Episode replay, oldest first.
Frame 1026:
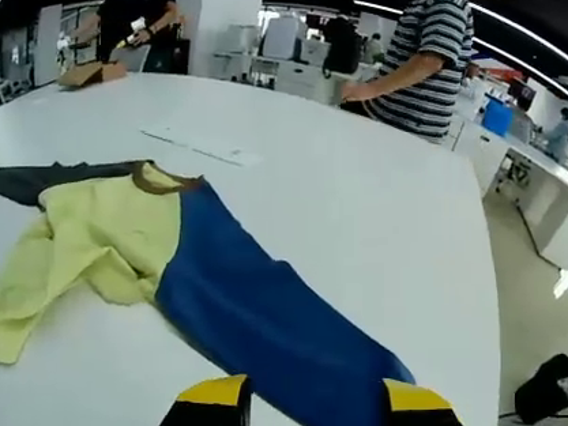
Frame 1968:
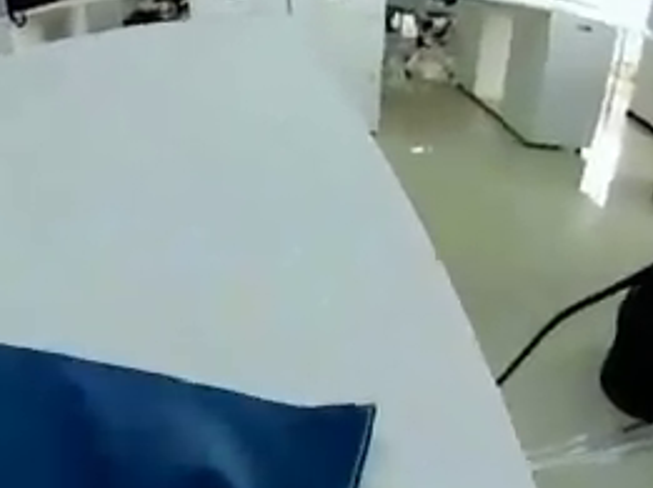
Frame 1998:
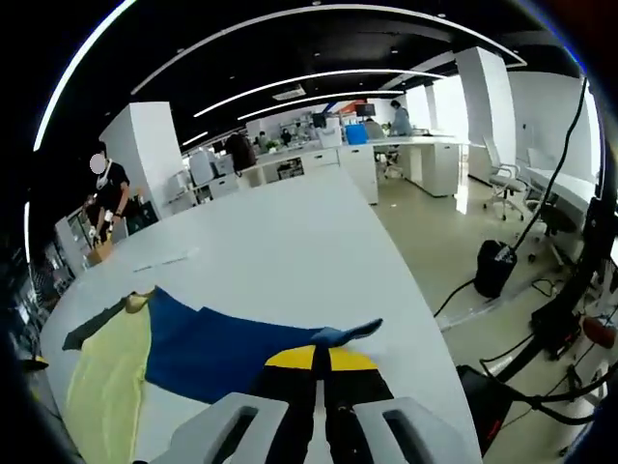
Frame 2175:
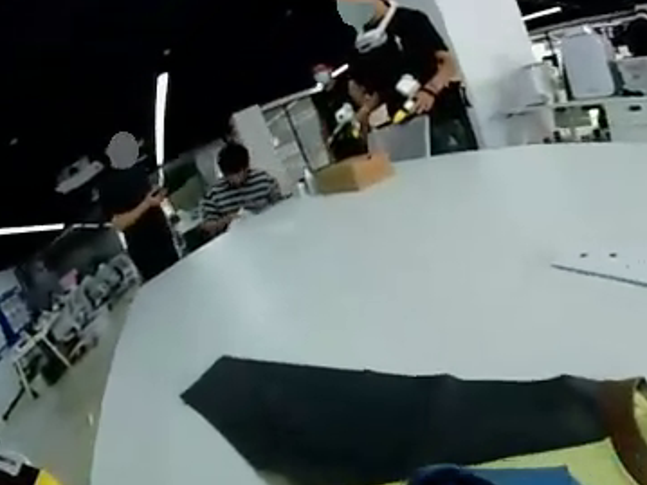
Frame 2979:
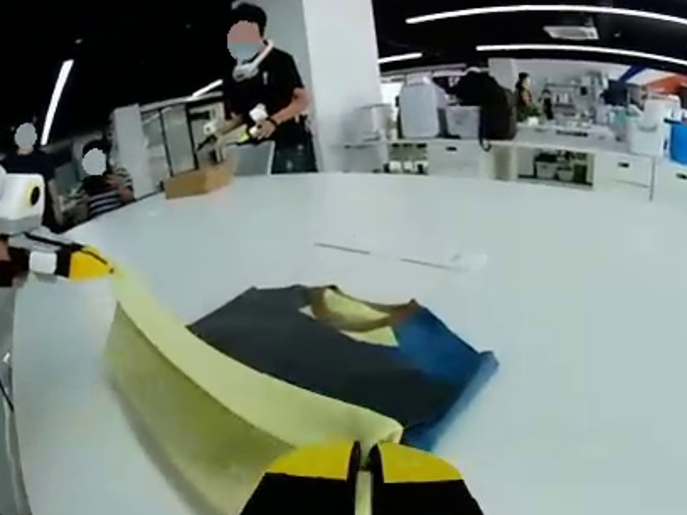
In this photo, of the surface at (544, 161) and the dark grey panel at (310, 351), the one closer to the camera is the dark grey panel at (310, 351).
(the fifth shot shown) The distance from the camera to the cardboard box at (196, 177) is 1.412 m.
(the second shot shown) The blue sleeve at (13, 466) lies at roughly 0.133 m from the camera.
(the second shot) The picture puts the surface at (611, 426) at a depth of 1.074 m.
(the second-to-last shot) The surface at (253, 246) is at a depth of 1.111 m.
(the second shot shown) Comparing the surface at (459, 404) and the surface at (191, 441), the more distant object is the surface at (459, 404).
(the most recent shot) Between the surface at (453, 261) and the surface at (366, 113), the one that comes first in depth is the surface at (453, 261).
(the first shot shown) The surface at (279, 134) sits 0.643 m from the camera.
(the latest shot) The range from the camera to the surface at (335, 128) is 3.185 m.
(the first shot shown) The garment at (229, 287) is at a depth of 0.266 m.
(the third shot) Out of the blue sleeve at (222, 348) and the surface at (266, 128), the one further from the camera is the surface at (266, 128).
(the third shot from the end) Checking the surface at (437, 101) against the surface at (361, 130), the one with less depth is the surface at (361, 130).
